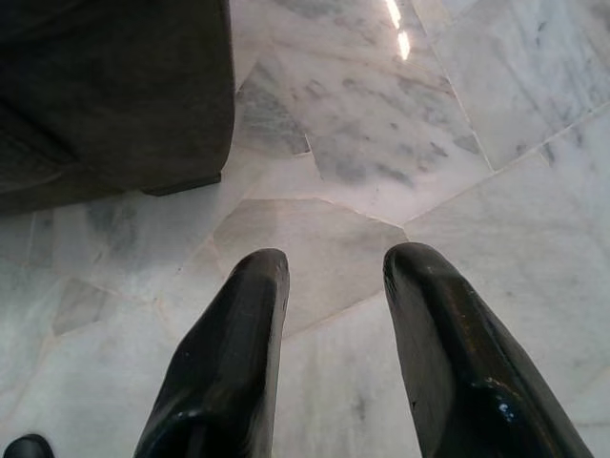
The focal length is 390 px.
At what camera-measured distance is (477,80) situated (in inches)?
32.06

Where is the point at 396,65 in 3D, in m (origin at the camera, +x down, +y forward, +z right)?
(-0.339, 0.816, 0.196)

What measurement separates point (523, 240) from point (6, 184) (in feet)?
2.643

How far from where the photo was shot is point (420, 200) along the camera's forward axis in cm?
73.3

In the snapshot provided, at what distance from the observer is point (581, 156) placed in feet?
2.550

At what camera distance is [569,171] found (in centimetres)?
76.8

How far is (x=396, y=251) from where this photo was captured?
0.317ft

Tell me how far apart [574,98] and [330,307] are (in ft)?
2.253

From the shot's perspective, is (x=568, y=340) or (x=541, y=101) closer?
(x=568, y=340)

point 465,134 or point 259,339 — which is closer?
point 259,339

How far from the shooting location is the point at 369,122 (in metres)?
0.775

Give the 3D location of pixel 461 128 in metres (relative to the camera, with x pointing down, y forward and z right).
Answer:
(-0.196, 0.780, 0.319)

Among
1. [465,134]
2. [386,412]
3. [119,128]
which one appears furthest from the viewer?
[465,134]

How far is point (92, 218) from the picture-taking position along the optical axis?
70.1 cm

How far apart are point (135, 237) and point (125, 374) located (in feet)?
0.767

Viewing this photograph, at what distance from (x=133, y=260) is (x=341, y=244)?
0.374m

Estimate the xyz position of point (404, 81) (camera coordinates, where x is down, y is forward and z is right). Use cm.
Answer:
(-30.0, 80.6, 21.0)

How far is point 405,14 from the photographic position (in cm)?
85.3

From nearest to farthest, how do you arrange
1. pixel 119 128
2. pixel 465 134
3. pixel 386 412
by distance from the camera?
pixel 119 128, pixel 386 412, pixel 465 134

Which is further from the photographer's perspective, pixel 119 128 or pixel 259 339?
pixel 119 128

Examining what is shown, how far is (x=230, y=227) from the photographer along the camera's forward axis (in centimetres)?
70.5

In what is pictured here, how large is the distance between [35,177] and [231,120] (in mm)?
227

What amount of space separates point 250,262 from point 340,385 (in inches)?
24.48
